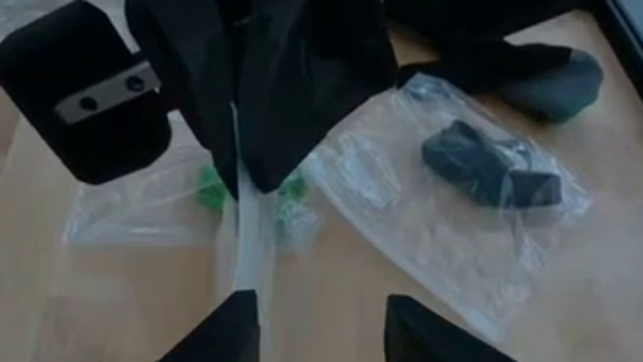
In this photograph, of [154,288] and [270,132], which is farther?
[154,288]

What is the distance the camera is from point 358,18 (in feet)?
0.566

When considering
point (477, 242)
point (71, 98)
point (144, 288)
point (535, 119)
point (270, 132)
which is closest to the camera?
point (270, 132)

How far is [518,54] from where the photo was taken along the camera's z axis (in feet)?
1.587

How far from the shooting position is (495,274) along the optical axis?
38.0cm

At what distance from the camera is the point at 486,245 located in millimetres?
393

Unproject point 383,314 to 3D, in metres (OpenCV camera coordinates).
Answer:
(0.036, 0.078, 0.338)

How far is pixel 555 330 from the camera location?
0.365m

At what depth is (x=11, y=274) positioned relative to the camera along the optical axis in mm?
292

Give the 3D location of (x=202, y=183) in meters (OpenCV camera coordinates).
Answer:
(-0.076, 0.002, 0.361)

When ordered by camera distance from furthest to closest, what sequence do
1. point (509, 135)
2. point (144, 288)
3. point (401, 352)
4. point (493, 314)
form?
1. point (509, 135)
2. point (493, 314)
3. point (144, 288)
4. point (401, 352)

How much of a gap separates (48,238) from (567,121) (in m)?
0.402

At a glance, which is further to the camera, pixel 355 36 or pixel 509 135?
pixel 509 135

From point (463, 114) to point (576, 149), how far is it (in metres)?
0.109

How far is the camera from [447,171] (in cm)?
41.9

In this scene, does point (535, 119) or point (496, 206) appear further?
point (535, 119)

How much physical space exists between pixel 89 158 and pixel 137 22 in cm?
6.5

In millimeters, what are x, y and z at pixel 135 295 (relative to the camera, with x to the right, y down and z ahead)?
(-102, 63, 304)

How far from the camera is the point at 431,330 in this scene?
0.283ft

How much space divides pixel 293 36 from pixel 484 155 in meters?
0.291

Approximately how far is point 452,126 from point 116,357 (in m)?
0.281

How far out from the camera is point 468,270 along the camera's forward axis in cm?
37.6

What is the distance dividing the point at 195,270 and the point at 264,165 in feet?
0.694
